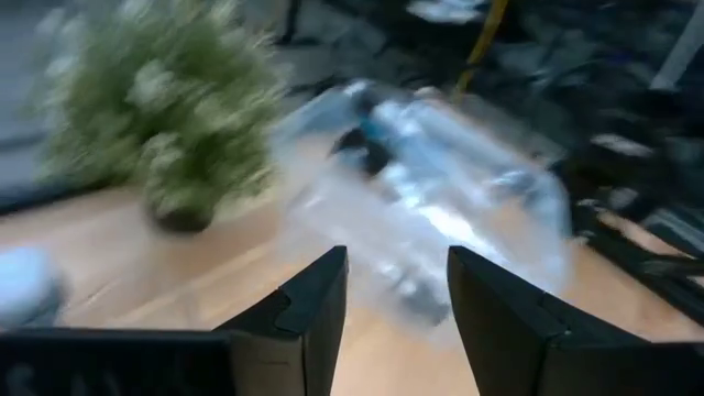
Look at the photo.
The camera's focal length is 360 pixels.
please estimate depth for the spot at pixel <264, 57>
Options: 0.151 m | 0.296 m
0.296 m
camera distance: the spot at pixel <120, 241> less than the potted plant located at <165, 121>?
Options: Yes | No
No
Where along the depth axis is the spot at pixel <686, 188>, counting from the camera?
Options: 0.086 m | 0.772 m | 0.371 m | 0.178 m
0.371 m
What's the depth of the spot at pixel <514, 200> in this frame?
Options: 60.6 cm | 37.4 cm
37.4 cm
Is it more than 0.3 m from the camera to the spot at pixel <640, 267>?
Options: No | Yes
Yes
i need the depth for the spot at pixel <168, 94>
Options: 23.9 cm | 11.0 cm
23.9 cm
